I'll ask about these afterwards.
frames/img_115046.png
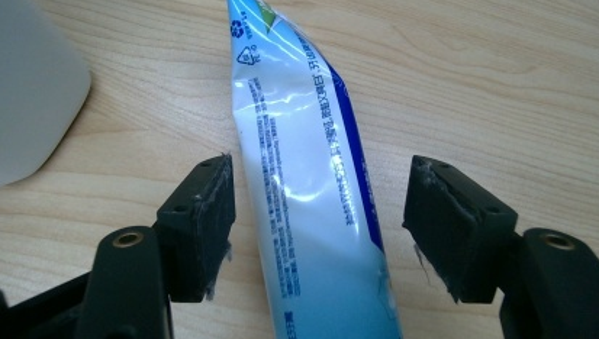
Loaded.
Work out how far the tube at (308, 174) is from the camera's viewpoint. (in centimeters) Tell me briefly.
Maybe 11.0 cm.
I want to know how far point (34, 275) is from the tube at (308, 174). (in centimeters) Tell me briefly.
Estimated: 11.7 cm.
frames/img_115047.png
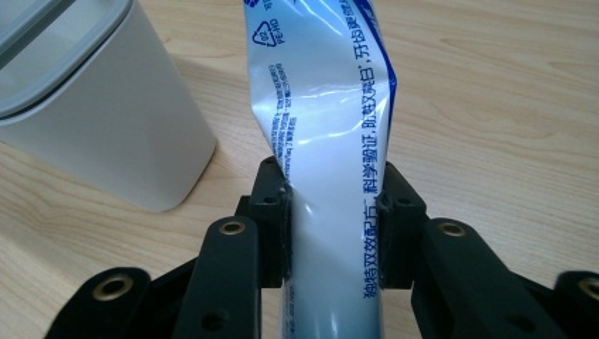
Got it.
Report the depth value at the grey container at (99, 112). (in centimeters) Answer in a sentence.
It's roughly 11.7 cm from the lens.
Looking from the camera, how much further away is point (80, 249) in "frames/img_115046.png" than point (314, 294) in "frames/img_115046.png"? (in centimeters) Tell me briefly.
2.9 cm behind.
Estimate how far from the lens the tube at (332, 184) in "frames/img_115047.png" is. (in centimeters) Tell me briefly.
Looks like 7.6 cm.
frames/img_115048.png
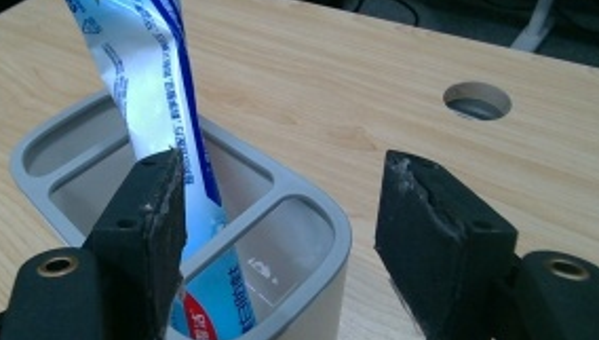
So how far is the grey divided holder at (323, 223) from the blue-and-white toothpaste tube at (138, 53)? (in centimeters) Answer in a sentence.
I get 9.5 cm.
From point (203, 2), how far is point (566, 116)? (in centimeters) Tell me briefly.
Straight line: 37.4 cm.
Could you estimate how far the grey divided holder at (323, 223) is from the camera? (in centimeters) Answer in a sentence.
It's about 16.6 cm away.
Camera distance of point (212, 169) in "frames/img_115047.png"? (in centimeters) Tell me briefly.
Roughly 21.0 cm.
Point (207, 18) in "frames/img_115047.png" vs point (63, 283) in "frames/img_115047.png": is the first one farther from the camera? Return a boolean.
True
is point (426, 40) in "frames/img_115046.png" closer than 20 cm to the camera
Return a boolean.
True
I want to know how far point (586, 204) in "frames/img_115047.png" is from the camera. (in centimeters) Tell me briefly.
Roughly 17.7 cm from the viewpoint.
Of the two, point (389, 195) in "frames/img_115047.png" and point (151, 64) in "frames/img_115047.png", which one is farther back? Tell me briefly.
Point (151, 64) in "frames/img_115047.png", by depth.
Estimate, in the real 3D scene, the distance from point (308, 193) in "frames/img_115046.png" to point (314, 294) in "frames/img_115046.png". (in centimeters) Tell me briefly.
Roughly 3.2 cm.
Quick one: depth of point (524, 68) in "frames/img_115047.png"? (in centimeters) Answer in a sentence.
It's 22.0 cm away.
